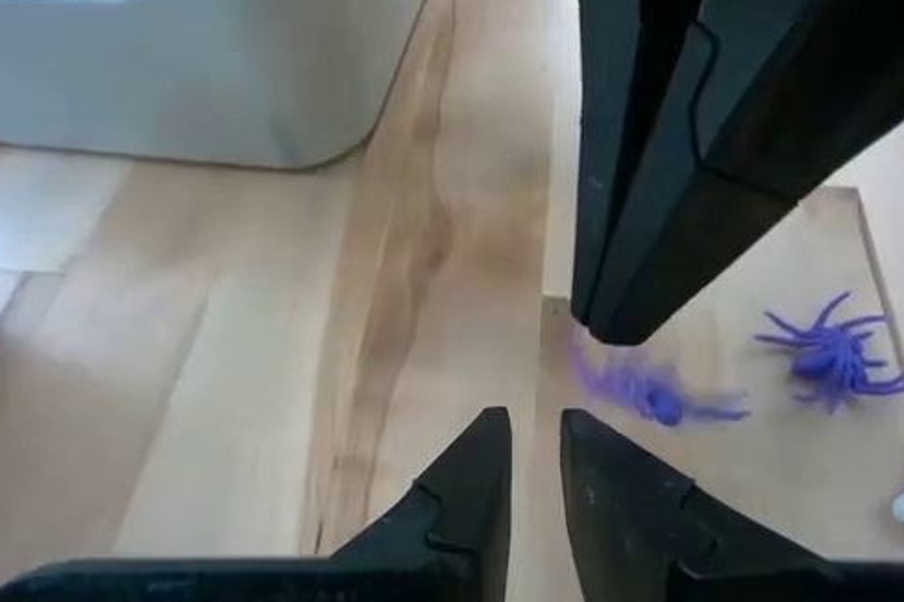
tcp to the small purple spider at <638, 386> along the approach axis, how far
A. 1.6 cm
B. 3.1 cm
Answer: B
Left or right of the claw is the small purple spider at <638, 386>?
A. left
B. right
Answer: B
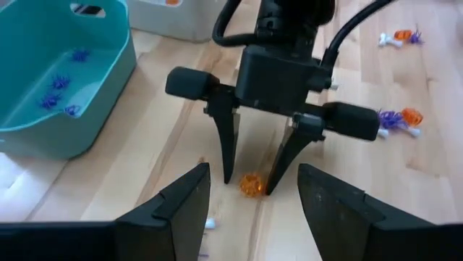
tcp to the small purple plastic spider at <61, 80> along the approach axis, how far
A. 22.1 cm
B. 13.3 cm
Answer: A
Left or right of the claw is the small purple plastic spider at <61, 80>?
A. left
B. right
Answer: A
